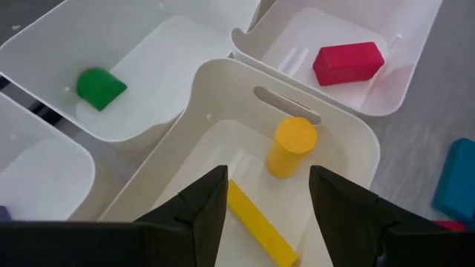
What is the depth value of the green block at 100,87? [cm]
about 24.1 centimeters
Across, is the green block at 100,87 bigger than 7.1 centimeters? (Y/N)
N
